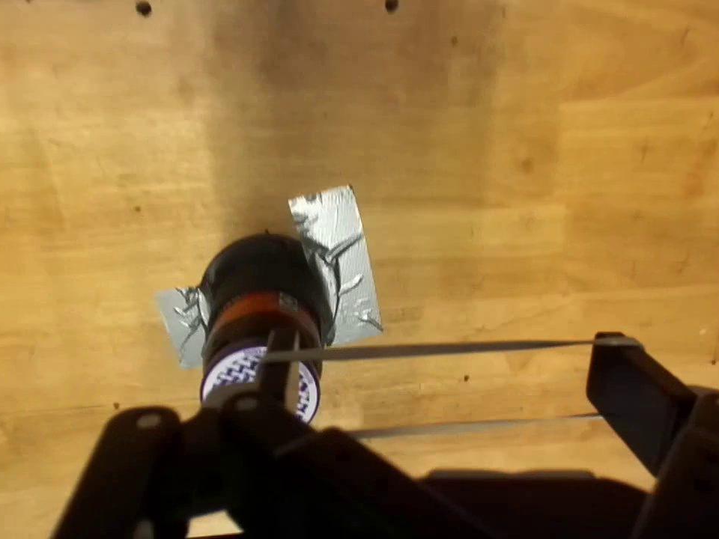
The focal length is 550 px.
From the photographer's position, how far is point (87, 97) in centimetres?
36.5

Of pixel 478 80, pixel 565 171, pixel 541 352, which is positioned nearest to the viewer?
pixel 478 80

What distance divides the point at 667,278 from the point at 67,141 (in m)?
0.479

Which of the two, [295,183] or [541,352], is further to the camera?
[541,352]

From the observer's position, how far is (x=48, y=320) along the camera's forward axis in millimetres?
420

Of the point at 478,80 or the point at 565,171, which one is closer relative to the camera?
the point at 478,80

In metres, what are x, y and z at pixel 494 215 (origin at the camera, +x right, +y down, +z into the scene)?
(0.105, -0.042, 0.431)

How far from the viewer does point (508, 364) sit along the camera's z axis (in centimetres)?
48.4

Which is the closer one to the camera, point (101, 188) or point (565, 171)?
point (101, 188)

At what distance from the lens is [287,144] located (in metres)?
0.392

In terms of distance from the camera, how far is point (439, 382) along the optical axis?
0.483 meters

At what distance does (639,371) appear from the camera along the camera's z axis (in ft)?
0.451

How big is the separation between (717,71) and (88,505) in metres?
0.479

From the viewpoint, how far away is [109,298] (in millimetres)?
419

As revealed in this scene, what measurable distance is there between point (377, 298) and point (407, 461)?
0.568 feet

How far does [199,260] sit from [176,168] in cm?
7.2

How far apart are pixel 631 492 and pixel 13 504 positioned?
0.553 meters

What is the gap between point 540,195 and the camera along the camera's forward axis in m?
0.429

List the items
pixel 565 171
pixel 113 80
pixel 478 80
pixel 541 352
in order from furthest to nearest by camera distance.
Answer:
1. pixel 541 352
2. pixel 565 171
3. pixel 478 80
4. pixel 113 80

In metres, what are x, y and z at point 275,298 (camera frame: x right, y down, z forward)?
(-0.052, 0.018, 0.341)

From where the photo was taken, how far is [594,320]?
0.476m

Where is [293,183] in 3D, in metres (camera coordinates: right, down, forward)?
(-0.048, -0.063, 0.403)

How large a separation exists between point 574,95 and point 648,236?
13.6cm
